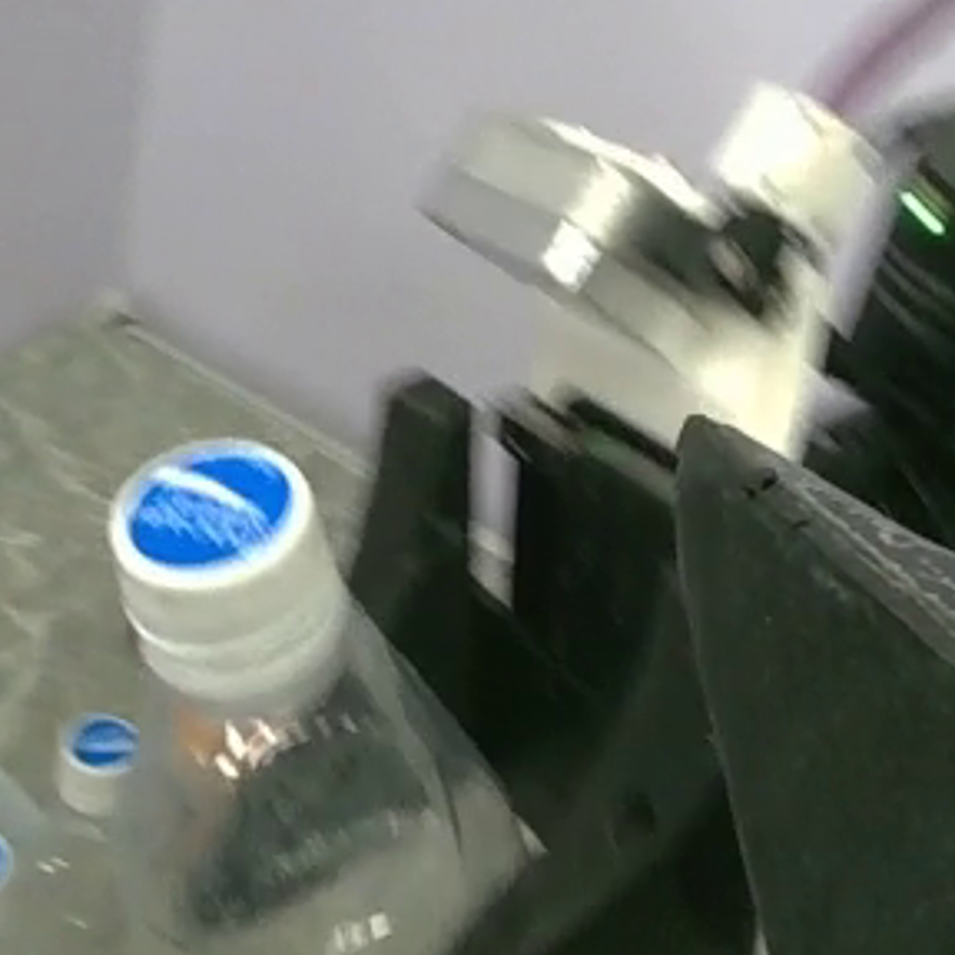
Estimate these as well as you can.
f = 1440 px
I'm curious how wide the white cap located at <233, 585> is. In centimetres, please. 3.0
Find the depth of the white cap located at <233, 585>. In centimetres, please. 19.5
